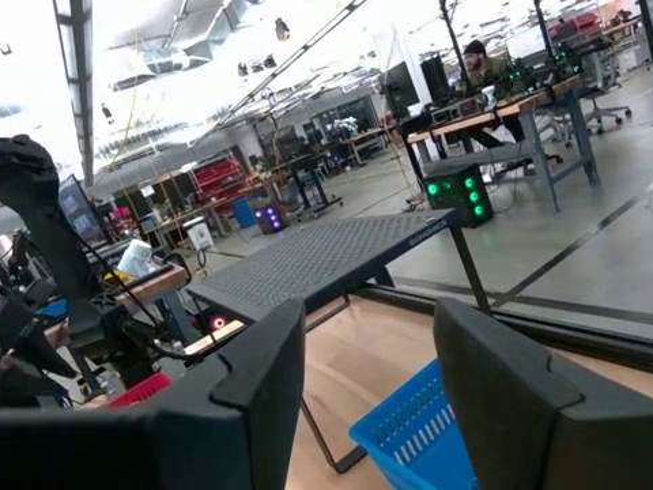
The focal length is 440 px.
**Which of pixel [355, 63] or pixel [641, 200] is the shorter distance from the camera?**
pixel [641, 200]

**Which of pixel [494, 23] or pixel [53, 285] is the shorter distance from the camera?**
pixel [53, 285]

**Which of pixel [340, 380] or pixel [332, 64] is the shorter distance from the camera?**
pixel [340, 380]

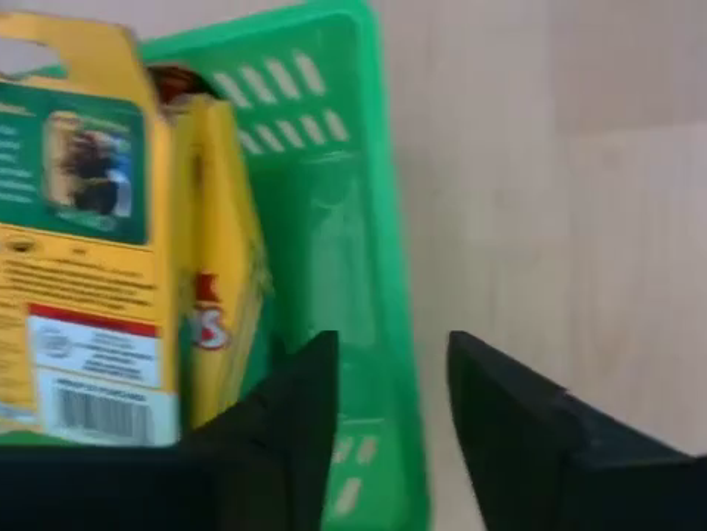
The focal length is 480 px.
**Which of pixel [688, 289] or pixel [592, 444] is the shorter distance from the camera?**
pixel [592, 444]

**Which of pixel [16, 258] or pixel [539, 192] is the shorter distance from the camera?**
pixel [16, 258]

